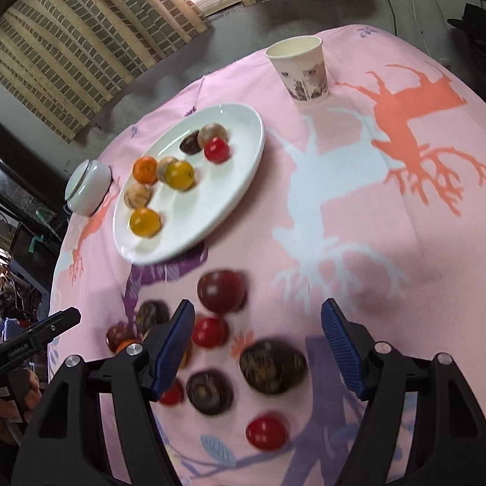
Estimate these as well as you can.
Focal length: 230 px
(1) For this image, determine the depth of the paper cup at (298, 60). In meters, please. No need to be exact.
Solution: The depth is 0.19 m.
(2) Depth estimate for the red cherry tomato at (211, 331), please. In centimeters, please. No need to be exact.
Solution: Depth: 18 cm.
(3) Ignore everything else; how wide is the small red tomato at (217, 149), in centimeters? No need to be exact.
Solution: 3 cm wide.
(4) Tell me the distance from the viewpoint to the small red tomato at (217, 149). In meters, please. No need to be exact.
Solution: It's about 0.26 m away.
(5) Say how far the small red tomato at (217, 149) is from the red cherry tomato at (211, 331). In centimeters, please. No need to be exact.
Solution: Estimated: 20 cm.
